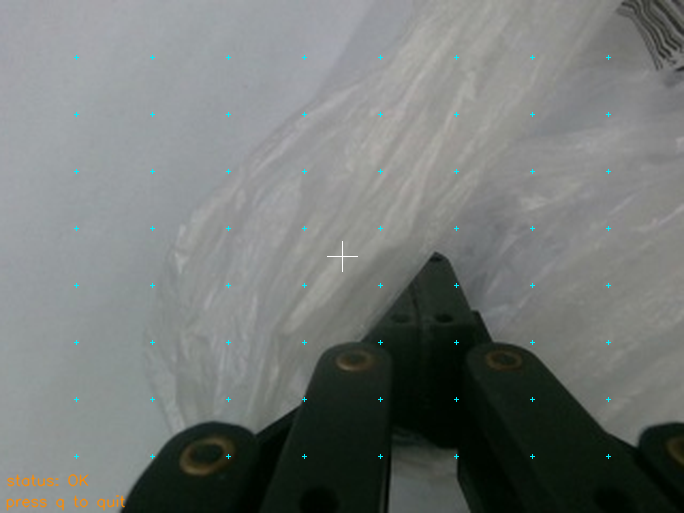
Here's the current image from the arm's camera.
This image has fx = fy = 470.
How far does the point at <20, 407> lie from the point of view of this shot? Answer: About 0.127 m.
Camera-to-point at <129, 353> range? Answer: Somewhere near 0.127 m.
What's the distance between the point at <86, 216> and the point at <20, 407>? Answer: I get 0.054 m.
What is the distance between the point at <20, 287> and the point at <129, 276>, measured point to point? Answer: Approximately 0.030 m.
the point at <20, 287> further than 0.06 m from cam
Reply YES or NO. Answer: YES
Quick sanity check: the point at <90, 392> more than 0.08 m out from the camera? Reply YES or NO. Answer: YES
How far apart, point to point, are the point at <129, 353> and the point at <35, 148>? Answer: Best guess: 0.067 m.
